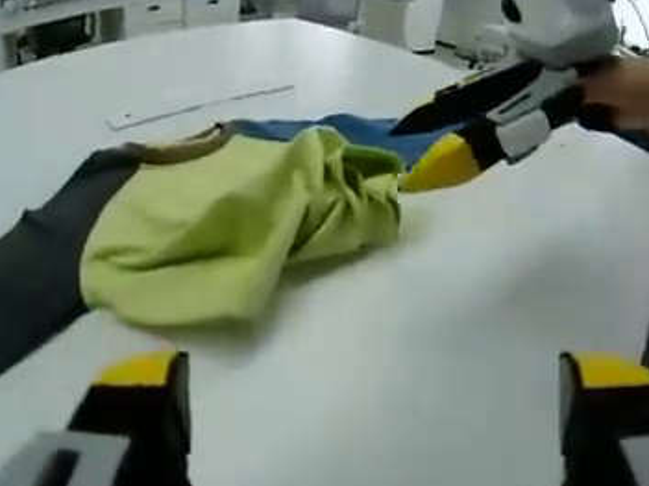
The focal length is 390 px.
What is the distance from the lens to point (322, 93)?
0.577 meters

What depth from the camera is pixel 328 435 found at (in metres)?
0.190

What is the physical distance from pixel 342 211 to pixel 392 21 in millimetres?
4124

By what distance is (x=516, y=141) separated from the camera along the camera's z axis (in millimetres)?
182

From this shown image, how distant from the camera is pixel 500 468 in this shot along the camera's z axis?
0.558 ft

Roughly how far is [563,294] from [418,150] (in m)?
0.245

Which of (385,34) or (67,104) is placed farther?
(385,34)

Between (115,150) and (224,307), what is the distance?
0.787 feet

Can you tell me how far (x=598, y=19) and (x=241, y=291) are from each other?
0.925 ft

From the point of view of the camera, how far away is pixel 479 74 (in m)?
0.275

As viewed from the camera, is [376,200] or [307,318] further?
[376,200]

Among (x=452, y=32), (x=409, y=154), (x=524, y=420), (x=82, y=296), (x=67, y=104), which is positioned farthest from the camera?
(x=452, y=32)

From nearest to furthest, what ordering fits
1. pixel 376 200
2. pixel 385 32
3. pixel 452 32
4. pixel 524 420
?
pixel 524 420 < pixel 376 200 < pixel 385 32 < pixel 452 32

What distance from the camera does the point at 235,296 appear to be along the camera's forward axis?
0.230 meters

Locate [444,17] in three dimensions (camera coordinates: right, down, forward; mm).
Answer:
(1613, -3090, 4530)

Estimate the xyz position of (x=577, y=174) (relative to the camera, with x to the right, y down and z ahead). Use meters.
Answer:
(0.338, -0.084, 0.436)

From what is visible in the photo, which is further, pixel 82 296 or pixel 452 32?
pixel 452 32

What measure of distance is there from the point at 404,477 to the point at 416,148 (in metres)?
0.368

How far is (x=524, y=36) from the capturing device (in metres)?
0.204

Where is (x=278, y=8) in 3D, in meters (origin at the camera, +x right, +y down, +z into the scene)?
(-0.440, -1.949, 2.841)

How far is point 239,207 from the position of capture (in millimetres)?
265

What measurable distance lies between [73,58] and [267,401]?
3.093 ft

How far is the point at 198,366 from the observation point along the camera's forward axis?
0.215 metres
